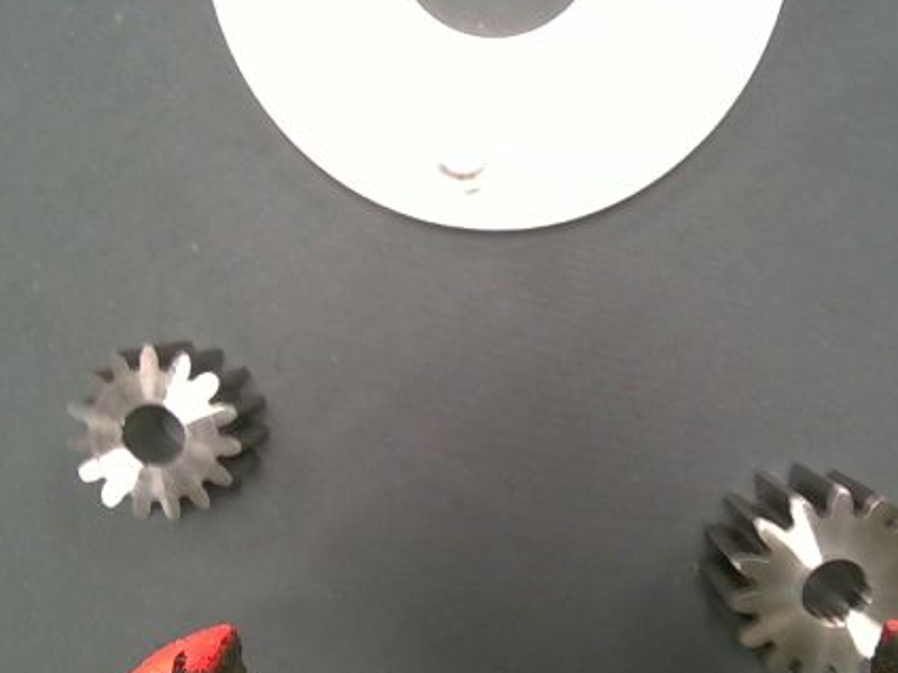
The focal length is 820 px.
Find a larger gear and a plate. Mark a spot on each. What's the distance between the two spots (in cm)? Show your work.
Larger gear: pixel (820, 574), depth ≈ 20.8 cm
Plate: pixel (691, 113), depth ≈ 19.7 cm
Gap across the image ≈ 12.0 cm
Depth gap = 20.8 - 19.7 = 1.1 cm
Distance = sqrt(gap across the image^2 + depth gap^2) = sqrt(12.0^2 + 1.1^2) = 12.1 cm
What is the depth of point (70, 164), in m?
0.204
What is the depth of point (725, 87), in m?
0.195
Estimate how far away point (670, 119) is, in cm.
19.7
